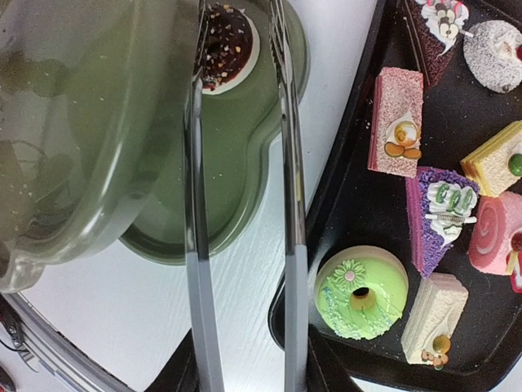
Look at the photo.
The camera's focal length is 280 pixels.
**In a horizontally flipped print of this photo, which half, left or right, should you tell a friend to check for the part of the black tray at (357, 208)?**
Left.

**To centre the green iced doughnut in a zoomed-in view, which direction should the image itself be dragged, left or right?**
Left.

